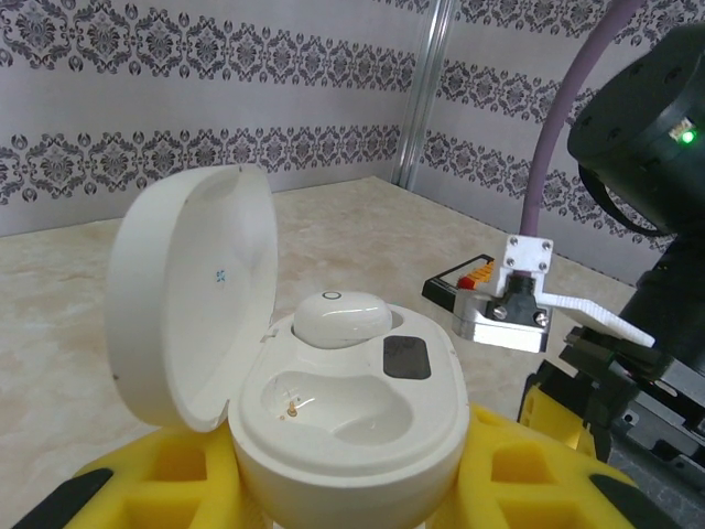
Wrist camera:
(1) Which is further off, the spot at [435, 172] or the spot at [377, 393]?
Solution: spot at [435, 172]
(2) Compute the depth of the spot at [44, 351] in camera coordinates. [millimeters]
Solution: 326
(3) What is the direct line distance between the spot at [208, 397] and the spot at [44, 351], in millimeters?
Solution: 332
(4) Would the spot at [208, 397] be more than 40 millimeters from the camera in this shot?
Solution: Yes
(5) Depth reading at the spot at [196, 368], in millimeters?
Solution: 71
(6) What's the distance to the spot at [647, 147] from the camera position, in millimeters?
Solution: 163
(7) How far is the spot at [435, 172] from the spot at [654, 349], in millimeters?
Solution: 744
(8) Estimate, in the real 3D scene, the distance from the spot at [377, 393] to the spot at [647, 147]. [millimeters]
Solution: 157
